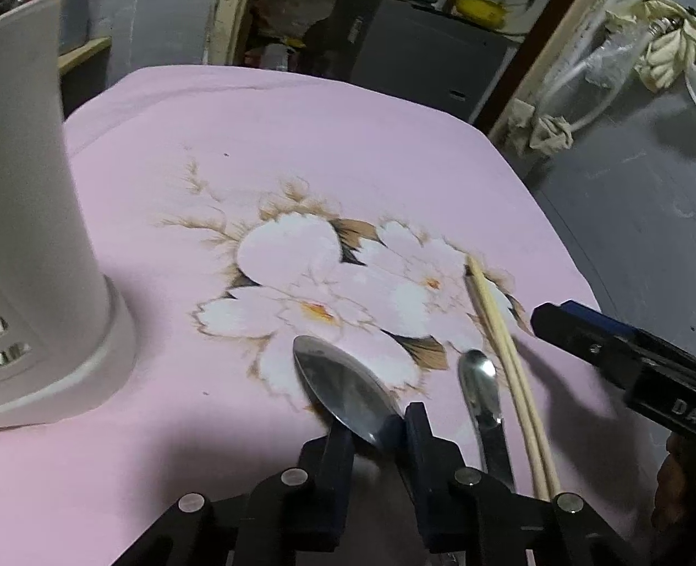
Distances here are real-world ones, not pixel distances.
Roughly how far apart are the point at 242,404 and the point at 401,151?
242 millimetres

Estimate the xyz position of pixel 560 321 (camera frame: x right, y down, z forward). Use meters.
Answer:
(0.103, 0.016, 0.141)

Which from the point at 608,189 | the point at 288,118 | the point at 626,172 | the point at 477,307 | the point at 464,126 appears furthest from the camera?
the point at 608,189

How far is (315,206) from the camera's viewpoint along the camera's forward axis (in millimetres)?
193

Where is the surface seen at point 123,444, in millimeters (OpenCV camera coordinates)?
(-83, 54, 92)

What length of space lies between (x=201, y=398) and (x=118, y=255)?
0.086m

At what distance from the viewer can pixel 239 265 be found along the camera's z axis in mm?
155

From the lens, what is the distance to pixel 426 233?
0.700 ft

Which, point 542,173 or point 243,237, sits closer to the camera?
point 243,237

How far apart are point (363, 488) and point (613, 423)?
178 millimetres

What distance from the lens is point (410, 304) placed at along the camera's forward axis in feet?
0.553

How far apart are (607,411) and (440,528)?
183mm

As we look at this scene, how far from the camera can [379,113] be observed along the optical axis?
31.8 cm

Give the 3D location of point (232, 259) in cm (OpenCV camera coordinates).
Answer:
(-5.5, -1.2, 15.6)

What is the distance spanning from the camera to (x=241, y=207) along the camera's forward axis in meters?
0.176

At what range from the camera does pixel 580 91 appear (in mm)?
567

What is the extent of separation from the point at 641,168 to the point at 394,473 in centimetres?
79.3

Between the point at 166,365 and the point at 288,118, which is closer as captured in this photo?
the point at 166,365

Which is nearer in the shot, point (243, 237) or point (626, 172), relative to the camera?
point (243, 237)

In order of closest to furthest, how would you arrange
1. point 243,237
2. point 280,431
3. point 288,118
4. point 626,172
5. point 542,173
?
point 280,431 < point 243,237 < point 288,118 < point 626,172 < point 542,173

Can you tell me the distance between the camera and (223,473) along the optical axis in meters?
0.098

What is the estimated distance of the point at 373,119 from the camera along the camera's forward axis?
0.992 ft

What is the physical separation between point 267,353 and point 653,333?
0.729 metres
